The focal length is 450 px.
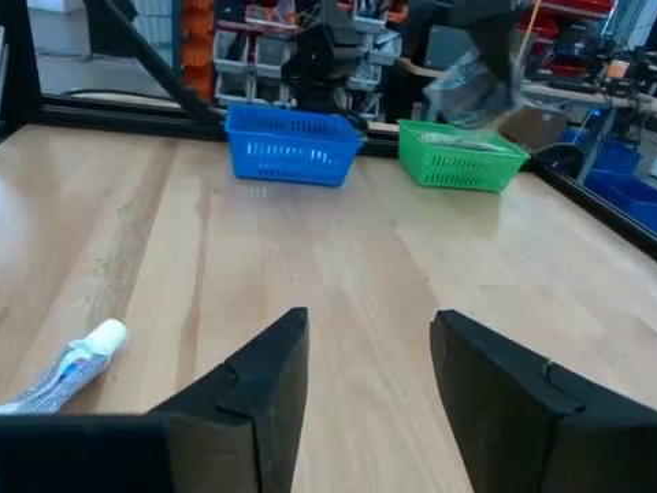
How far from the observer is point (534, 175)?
68.7cm

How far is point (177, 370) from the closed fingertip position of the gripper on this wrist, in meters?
0.19

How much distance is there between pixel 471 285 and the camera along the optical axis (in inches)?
15.38

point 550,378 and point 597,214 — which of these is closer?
point 550,378

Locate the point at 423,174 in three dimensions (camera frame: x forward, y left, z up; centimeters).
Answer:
(56.0, -11.8, 8.9)

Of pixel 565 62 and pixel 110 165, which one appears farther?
pixel 565 62

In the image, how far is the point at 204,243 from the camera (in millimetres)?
377

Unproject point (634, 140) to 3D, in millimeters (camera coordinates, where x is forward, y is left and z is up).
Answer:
(3587, -2451, 850)

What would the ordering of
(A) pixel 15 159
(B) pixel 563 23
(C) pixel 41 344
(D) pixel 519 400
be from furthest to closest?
(B) pixel 563 23, (A) pixel 15 159, (C) pixel 41 344, (D) pixel 519 400

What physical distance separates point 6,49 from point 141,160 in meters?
0.18

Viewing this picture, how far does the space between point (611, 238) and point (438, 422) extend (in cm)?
40.1

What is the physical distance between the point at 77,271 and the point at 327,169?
0.28m

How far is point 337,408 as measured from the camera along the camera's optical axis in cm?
25.4

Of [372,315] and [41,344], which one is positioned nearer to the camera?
[41,344]

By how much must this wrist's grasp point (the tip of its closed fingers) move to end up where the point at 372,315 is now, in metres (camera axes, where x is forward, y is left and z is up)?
(0.222, -0.022, -0.031)

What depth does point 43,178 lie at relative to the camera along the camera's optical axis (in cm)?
42.5

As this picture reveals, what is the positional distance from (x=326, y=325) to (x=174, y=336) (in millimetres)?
101

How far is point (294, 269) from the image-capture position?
366mm

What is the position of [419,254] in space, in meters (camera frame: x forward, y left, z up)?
(0.421, -0.085, -0.007)

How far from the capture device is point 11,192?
0.39 meters

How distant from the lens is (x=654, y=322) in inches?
15.25

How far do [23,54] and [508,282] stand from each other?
0.57m

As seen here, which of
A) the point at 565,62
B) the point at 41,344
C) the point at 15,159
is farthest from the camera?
the point at 565,62

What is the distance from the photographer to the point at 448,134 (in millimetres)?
611

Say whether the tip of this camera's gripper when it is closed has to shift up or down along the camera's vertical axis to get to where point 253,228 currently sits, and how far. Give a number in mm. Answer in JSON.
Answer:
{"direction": "up", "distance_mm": 36}

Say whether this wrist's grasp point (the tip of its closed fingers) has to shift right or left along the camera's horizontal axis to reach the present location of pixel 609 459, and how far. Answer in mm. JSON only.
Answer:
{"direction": "right", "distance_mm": 21}

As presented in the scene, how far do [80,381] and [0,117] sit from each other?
432 mm
